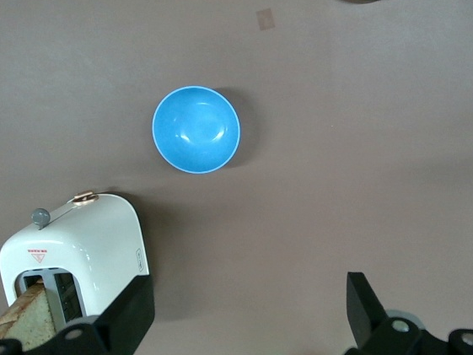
The gripper-frame move from the fingertips to the blue bowl at (196, 125) is 11.9 centimeters left, 8.0 centimeters up and 39.6 centimeters forward.
